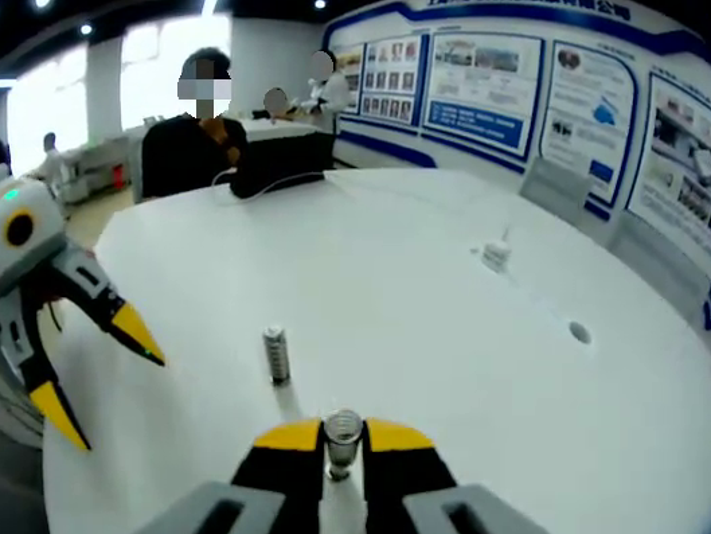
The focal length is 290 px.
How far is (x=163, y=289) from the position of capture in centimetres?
27.7

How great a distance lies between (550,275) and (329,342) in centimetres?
39.9

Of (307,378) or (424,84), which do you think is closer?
(307,378)

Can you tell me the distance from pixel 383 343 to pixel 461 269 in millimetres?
190

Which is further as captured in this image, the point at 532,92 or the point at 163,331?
the point at 532,92

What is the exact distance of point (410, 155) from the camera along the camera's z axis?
2877mm

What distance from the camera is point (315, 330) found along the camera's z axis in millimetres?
256

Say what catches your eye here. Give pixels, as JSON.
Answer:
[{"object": "gripped spring", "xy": [340, 453]}]

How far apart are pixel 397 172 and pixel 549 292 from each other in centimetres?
58.6

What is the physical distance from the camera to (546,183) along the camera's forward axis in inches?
57.74

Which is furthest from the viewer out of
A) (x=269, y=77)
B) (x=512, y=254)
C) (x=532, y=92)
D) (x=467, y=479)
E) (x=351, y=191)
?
(x=269, y=77)

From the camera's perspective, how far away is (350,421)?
11.4 cm

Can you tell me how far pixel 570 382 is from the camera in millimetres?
217

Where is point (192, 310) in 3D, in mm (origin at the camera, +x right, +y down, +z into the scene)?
(-169, 42, 257)

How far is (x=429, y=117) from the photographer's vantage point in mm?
2467

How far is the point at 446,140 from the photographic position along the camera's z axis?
2385 mm

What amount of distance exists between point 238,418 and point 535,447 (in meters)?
0.236

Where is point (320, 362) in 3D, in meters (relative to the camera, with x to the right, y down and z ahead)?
(-0.029, 0.079, 0.225)
